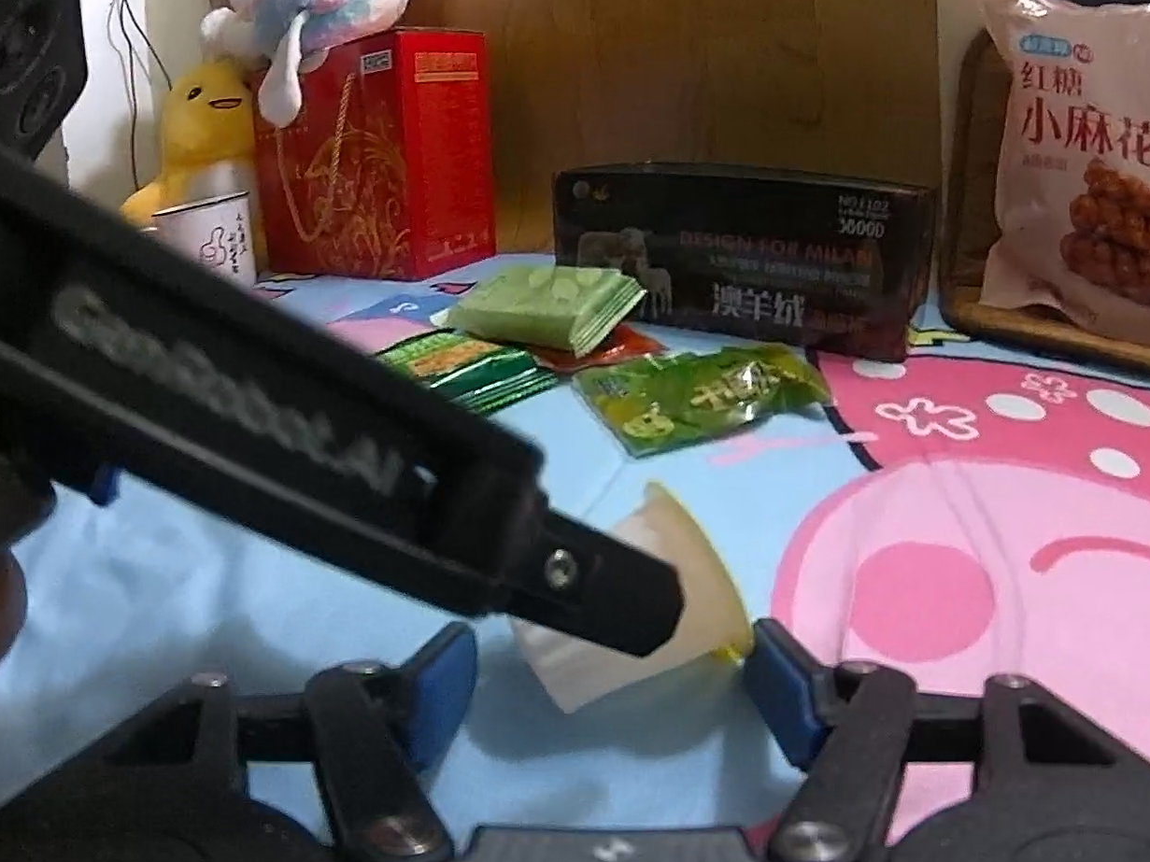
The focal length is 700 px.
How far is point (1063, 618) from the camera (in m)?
0.159
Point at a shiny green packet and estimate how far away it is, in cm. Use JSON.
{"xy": [658, 405], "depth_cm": 27.0}
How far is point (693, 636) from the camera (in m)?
0.137
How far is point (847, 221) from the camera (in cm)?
29.8
